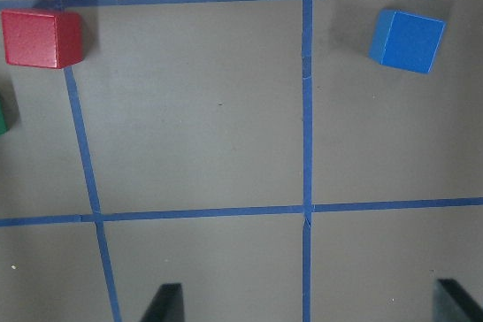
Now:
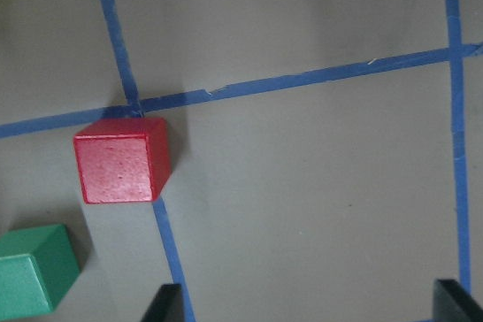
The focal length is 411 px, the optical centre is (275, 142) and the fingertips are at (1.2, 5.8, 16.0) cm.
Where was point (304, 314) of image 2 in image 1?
[182, 188]
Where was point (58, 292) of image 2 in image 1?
out of view
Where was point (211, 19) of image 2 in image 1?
out of view
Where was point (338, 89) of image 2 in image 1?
[214, 9]
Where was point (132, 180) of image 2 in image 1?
[43, 50]
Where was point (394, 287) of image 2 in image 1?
[252, 176]
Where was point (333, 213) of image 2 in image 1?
[207, 109]
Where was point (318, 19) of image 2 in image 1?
out of view
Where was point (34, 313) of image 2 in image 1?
out of view
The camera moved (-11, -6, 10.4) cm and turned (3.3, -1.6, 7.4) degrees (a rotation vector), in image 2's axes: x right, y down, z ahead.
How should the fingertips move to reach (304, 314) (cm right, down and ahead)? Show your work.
Match in image 1: (182, 188)
Lens distortion: small
Without the rotation = (182, 188) rotated by (-3.3, 1.6, -7.4) degrees = (201, 223)
Parallax in x = 201 - 304 = -103 px
Pixels from centre = 201 - 275 = -74 px
Depth = (focal length × move right - pixels from centre × move ahead) / parallax = (411 × (-11) - (-74) × 10.4) / (-103) = (-4521 - (-769.6)) / (-103) = -3751.4 / (-103) = 36.4 cm
Right of the camera = (x - centre x) × depth / focal length = (304 - 275) × 36.4 / 411 = 2.6 cm
Down from the camera = (y - centre y) × depth / focal length = (314 - 142) × 36.4 / 411 = 15.2 cm
Offset = (right, down, depth) - fingertips = (2.6, 15.2, 36.4) - (1.2, 5.8, 16.0) = (1.4, 9.4, 20.4) cm
Is that point where the fingertips would close? no
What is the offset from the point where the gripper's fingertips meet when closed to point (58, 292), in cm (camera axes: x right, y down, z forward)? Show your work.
Match in image 1: out of view, so can't triangulate
Depth by eye ≈ 31.0 cm
Right of the camera = (x - centre x) × depth / focal length = (58 - 275) × 31.0 / 411 = -16.4 cm
Down from the camera = (y - centre y) × depth / focal length = (292 - 142) × 31.0 / 411 = 11.3 cm
Offset = (right, down, depth) - fingertips = (-16.4, 11.3, 31.0) - (1.2, 5.8, 16.0) = (-17.6, 5.5, 15.0) cm
Is that point where the fingertips would close? no
